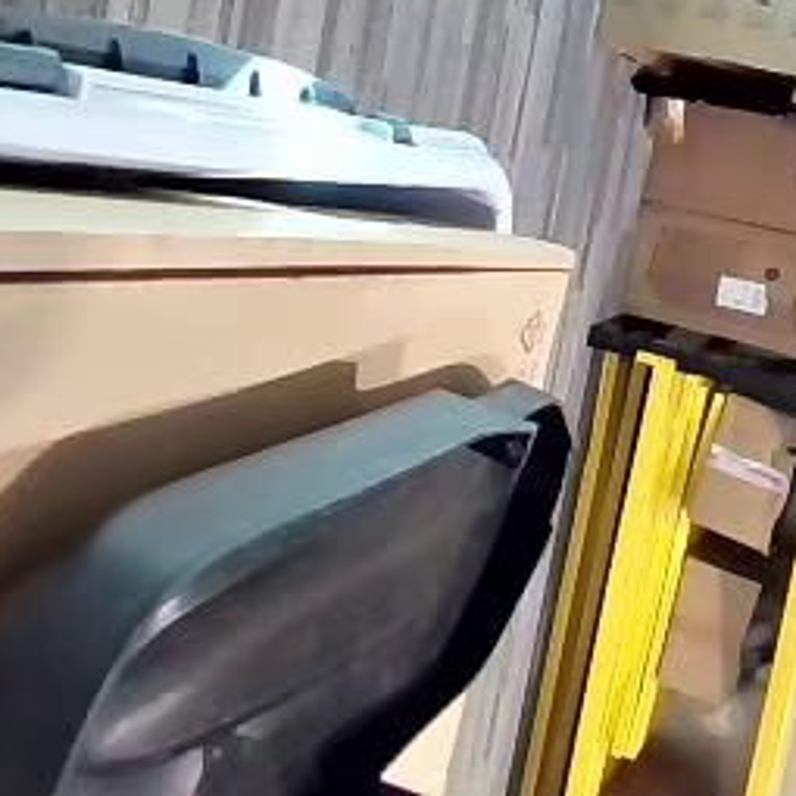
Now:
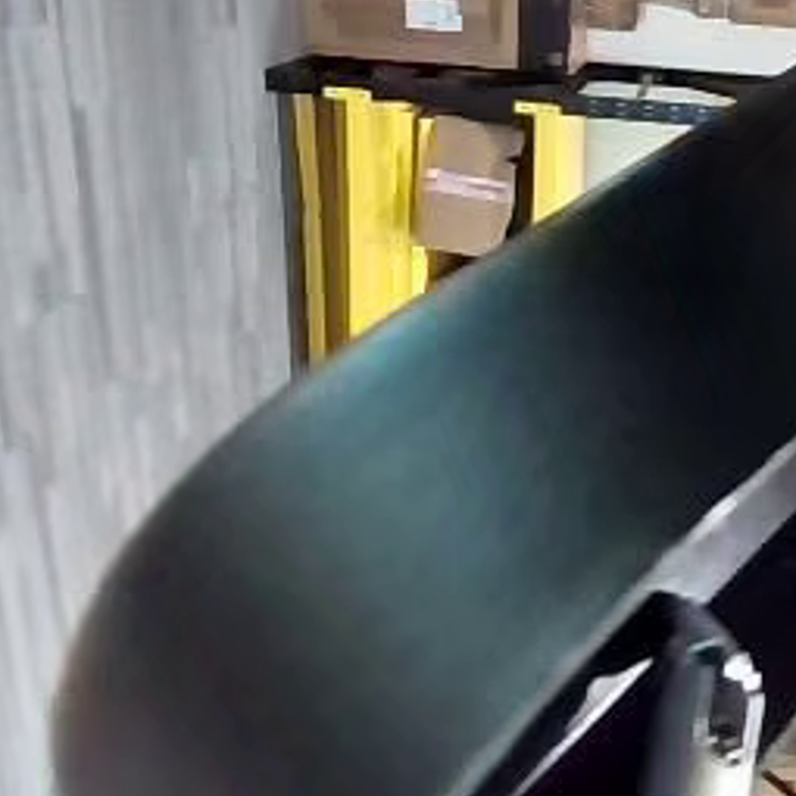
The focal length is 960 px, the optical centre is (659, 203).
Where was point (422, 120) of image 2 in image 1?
[716, 395]
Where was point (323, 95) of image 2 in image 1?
[633, 358]
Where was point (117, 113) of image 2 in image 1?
hidden
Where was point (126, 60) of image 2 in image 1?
hidden
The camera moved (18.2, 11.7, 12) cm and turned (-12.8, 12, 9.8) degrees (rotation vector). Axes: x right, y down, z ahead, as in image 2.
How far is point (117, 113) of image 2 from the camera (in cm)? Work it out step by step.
In image 1: hidden, so can't triangulate
Estimated depth ≈ 132.4 cm
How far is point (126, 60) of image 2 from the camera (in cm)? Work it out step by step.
In image 1: hidden, so can't triangulate
Estimated depth ≈ 133.2 cm
